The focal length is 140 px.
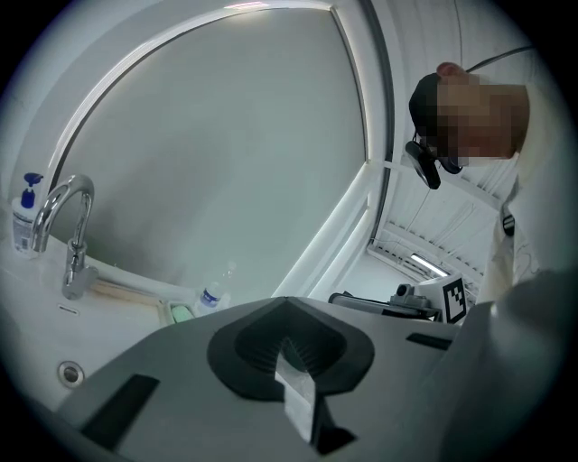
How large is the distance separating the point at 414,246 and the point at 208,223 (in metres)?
3.412

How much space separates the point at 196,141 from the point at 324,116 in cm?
73.0

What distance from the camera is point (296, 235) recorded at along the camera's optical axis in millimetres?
1033

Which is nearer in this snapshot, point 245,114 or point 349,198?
point 245,114

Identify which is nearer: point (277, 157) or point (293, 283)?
point (277, 157)

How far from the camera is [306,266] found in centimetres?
118.0

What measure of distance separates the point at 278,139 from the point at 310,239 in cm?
85.1

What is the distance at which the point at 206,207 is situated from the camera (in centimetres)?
49.3

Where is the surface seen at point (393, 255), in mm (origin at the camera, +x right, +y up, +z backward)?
(2788, -661, -3042)

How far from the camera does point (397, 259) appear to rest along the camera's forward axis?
2952 millimetres

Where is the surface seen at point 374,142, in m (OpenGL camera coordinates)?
(0.881, 0.900, -1.104)

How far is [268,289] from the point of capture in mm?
1103

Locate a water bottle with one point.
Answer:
(210, 295)

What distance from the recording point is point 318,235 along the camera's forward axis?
1.249 meters

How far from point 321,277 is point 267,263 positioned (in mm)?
1291

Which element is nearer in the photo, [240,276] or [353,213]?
[240,276]

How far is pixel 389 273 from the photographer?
2999 millimetres

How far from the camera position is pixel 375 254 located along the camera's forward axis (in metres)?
3.221
